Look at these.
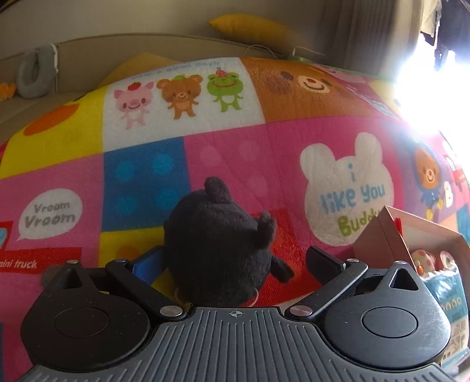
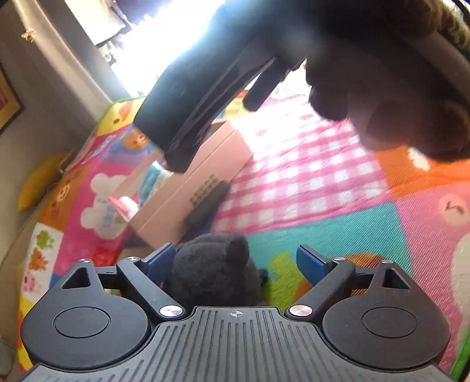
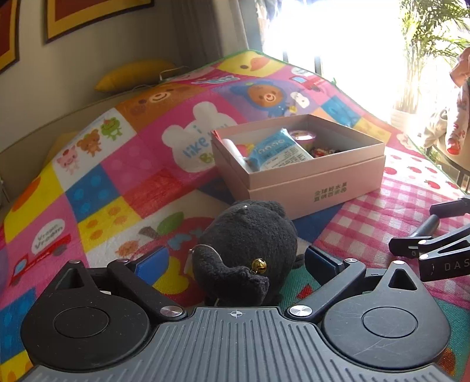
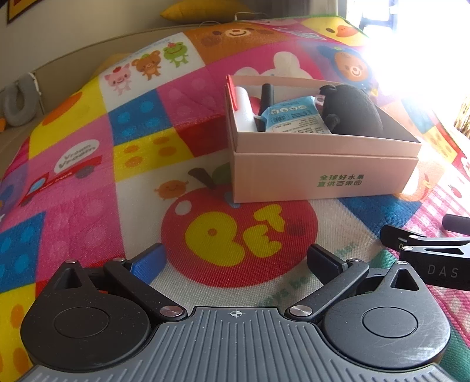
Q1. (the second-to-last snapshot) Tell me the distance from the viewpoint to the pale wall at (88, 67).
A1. Approx. 34.4in.

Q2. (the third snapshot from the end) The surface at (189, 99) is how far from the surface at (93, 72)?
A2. Approx. 46.2in.

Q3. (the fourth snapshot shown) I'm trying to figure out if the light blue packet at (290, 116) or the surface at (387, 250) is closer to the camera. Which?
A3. The surface at (387, 250).

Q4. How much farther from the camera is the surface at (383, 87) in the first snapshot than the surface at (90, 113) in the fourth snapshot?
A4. 4.6in.

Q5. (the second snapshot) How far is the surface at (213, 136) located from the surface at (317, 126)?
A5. Approx. 6.0in.

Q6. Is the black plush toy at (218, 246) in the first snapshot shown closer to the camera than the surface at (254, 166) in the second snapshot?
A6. Yes.

